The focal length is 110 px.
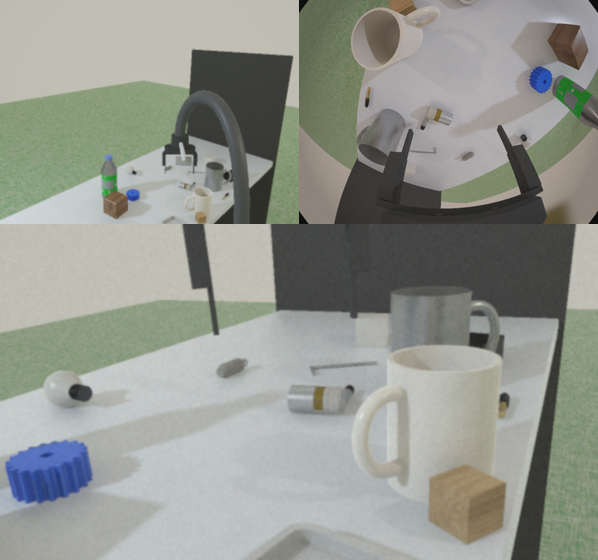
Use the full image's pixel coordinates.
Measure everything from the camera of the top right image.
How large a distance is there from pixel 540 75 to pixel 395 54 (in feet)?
0.77

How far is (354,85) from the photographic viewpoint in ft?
2.66

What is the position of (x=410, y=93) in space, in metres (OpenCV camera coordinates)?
(-0.074, -0.036, 0.207)

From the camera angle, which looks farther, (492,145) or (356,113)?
(356,113)

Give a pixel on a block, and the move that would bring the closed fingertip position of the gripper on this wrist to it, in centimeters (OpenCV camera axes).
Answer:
(402,6), offset (-7.2, -16.6, -4.0)

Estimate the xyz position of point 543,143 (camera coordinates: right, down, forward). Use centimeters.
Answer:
(164.1, 54.2, 136.5)

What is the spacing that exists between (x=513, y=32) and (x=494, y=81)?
10.0 cm

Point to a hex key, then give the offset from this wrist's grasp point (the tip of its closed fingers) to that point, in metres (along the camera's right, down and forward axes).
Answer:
[425, 152], offset (-0.079, 0.099, 0.181)

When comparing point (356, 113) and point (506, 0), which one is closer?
point (506, 0)

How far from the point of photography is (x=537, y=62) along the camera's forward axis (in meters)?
0.16

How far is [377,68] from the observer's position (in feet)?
0.31

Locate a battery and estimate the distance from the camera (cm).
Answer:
(439, 115), 20.8 cm

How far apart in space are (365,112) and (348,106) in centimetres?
121.1

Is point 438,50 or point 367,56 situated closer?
point 367,56

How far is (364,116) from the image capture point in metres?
0.24

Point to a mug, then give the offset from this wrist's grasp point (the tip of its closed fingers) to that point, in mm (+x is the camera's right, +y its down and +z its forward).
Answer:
(385, 36), offset (-114, -148, -1)

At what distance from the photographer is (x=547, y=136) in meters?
1.27

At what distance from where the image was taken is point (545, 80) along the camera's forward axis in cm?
15.7

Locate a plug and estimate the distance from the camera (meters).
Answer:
(368, 98), 0.202 meters

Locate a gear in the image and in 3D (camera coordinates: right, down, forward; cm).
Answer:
[539,78], at (17.4, -6.4, 15.6)

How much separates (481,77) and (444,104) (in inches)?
3.52

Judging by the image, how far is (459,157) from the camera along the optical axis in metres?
0.34

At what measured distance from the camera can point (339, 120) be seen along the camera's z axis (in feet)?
3.57
